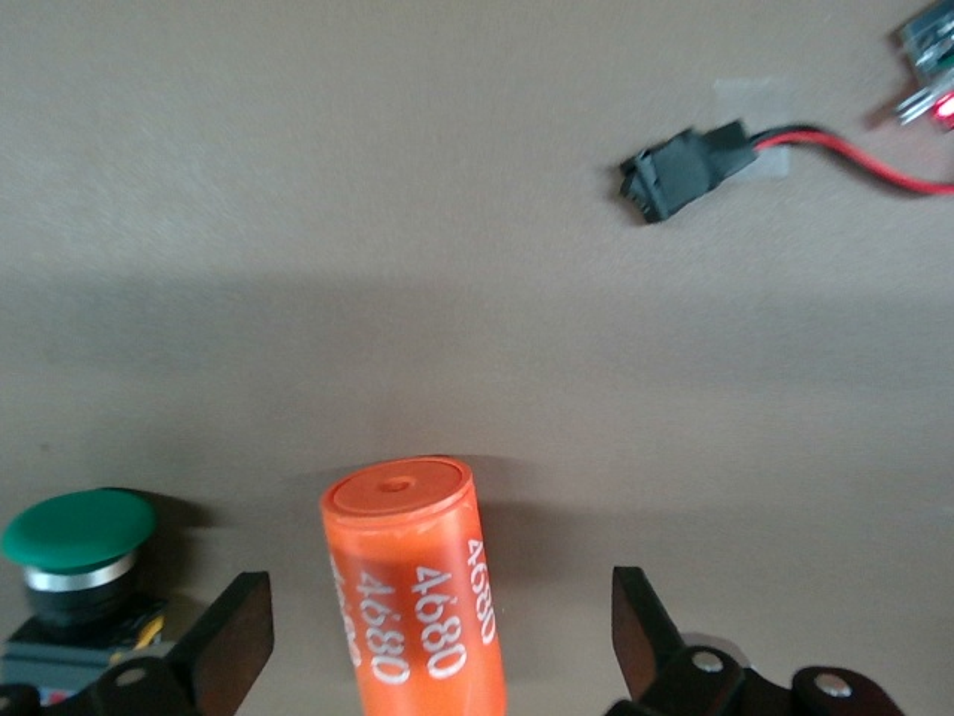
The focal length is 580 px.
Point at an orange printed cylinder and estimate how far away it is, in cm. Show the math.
Pixel: (412, 581)
Edge pixels: (341, 604), (490, 581)
Span in pixels = sqrt((490 - 341)^2 + (604 - 581)^2) = 151 px
Actual span: about 4.4 cm
Distance = focal length * actual span / span in pixels = 580 * 4.4 / 151 = 16.9 cm
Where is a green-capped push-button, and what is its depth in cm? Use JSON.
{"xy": [76, 558], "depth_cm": 17.3}
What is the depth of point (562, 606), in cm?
20.8
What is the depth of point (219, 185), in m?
0.180
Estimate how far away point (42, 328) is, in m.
0.188
